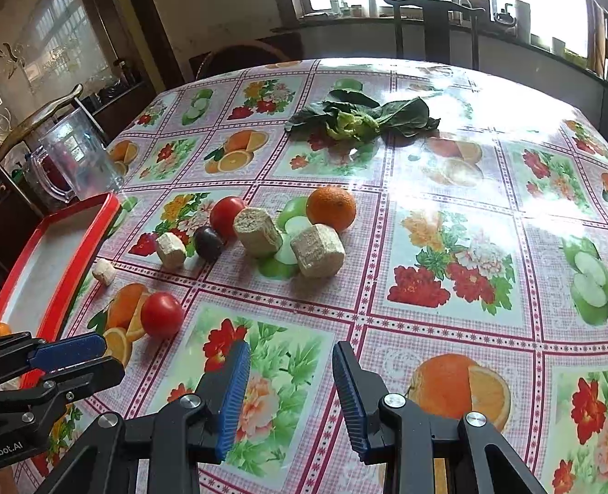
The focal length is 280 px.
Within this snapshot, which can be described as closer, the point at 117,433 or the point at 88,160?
the point at 117,433

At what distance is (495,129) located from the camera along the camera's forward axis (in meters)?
0.259

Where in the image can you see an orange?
[331,207]

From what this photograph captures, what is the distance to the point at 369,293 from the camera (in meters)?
0.176

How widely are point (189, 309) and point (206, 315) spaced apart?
0.054 feet

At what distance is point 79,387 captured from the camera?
9.8 cm

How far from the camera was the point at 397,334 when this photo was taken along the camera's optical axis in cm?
15.5

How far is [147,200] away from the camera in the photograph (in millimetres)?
312

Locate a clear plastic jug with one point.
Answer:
[76,156]

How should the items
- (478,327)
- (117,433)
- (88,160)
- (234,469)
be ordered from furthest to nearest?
(88,160), (478,327), (234,469), (117,433)

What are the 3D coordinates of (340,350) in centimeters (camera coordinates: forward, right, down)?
(11.0, 1.6, 4.2)

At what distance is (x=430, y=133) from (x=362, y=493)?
325 millimetres

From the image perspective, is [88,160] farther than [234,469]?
Yes

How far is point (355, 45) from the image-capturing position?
3.849ft

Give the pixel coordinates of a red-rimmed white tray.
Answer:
(66, 261)

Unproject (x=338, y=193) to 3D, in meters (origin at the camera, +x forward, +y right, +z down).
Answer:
(0.194, 0.024, -0.037)

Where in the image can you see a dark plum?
(209,243)

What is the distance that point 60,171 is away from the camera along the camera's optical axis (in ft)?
0.972

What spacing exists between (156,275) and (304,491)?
0.659 ft

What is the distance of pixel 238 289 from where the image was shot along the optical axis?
196 mm

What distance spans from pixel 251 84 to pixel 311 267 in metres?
0.372
